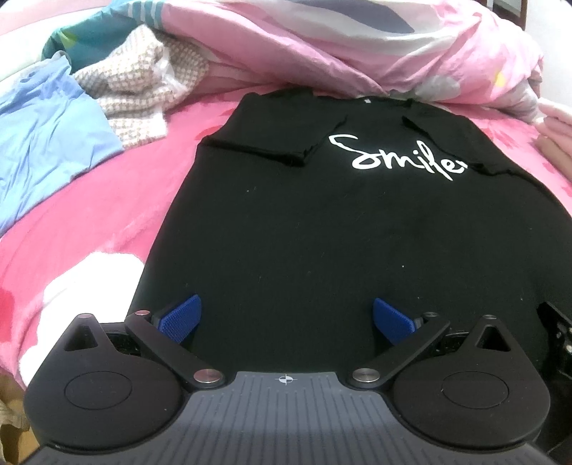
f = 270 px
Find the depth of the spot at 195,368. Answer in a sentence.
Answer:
The camera's distance to the spot at 195,368 comes out to 2.4 in.
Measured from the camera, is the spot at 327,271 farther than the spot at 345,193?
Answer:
no
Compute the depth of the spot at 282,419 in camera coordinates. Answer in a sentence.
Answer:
Measured from the camera, the spot at 282,419 is 1.8 in away.
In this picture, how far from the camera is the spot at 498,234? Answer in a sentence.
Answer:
The range from the camera to the spot at 498,234 is 6.9 in.
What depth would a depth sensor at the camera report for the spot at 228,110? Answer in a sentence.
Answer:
The depth at the spot at 228,110 is 14.5 in.
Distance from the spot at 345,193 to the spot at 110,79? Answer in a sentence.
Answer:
Measured in 3D, the distance from the spot at 110,79 to the spot at 345,193 is 14.1 in.
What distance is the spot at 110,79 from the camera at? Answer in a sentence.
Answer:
The distance between the lens and the spot at 110,79 is 10.6 in.
